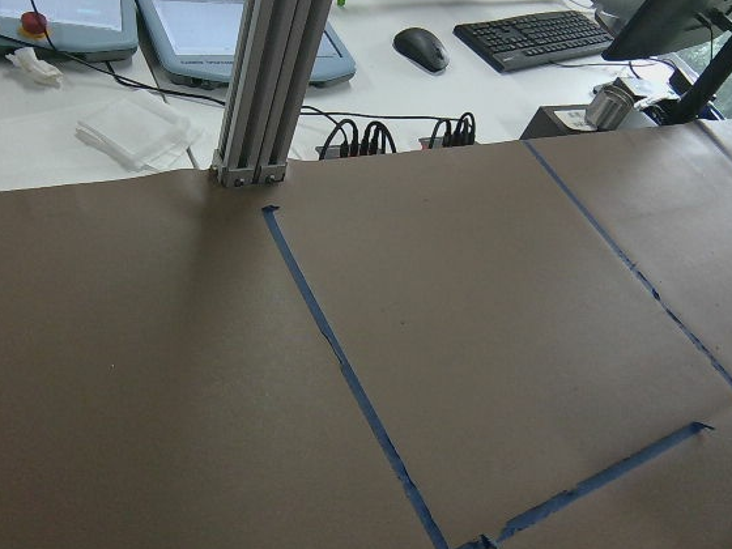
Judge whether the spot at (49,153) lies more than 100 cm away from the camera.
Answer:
No.
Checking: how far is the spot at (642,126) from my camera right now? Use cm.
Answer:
~101.0 cm.
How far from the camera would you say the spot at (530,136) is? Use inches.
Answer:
~39.0 in.
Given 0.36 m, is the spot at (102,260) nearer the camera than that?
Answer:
No.
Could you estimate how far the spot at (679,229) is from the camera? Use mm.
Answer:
~805 mm.
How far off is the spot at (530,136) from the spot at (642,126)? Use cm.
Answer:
~19.2 cm.
